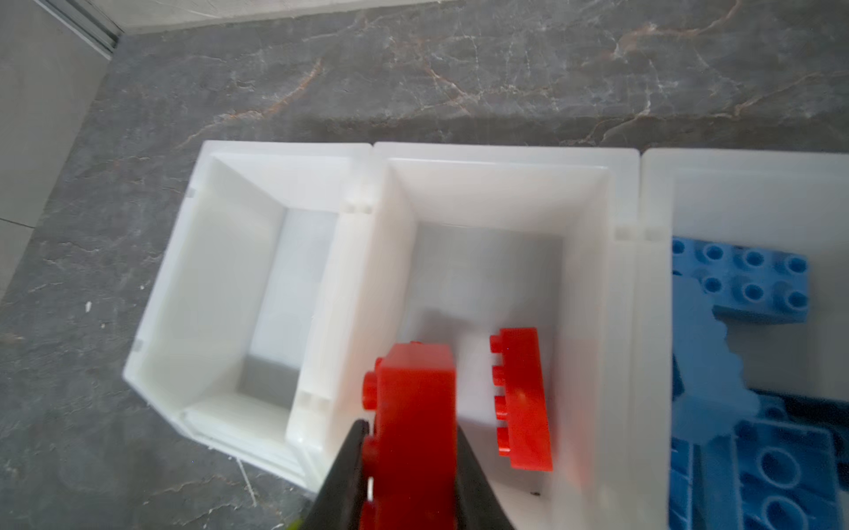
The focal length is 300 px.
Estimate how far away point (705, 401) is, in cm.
10.6
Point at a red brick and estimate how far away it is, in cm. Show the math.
Pixel: (523, 399)
Opposite edges: (494, 402), (545, 398)
Apparent size = sqrt((545 - 494)^2 + (402 - 398)^2) = 51 px
Physical size: about 2.6 cm
Depth = focal length * physical size / apparent size = 300 * 2.6 / 51 = 15.3 cm
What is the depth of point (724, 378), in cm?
11.1
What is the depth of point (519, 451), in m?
0.14
